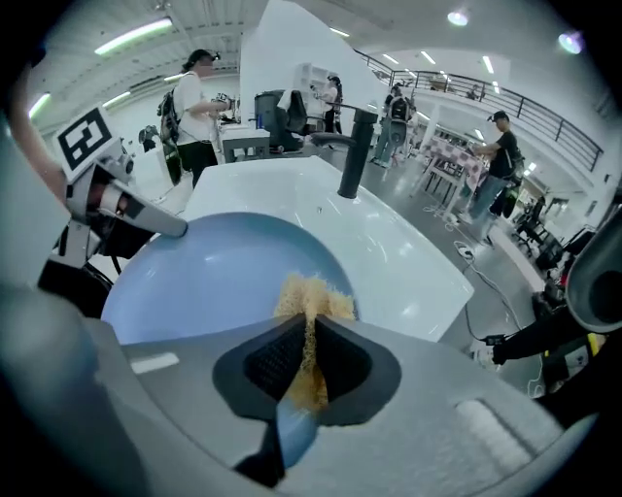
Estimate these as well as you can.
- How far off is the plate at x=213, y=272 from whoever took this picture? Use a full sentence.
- The depth of the plate at x=213, y=272 is 0.149 metres.
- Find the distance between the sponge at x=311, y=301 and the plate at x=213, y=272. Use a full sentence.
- The actual distance between the sponge at x=311, y=301 and the plate at x=213, y=272 is close to 0.118 metres.
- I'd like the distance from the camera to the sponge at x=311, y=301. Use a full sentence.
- The camera is separated from the sponge at x=311, y=301 by 0.111 metres.
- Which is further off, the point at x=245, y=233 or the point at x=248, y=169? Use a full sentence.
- From the camera's viewpoint, the farther of the point at x=245, y=233 and the point at x=248, y=169 is the point at x=248, y=169.
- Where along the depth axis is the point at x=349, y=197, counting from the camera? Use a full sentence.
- The depth at the point at x=349, y=197 is 0.310 metres.
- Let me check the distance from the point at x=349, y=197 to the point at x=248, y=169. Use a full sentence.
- The point at x=248, y=169 lies at a distance from the point at x=349, y=197 of about 0.316 metres.
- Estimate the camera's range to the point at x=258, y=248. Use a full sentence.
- The range from the camera to the point at x=258, y=248 is 0.171 metres.
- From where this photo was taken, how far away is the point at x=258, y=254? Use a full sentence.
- In camera coordinates, the point at x=258, y=254 has a depth of 0.168 metres.
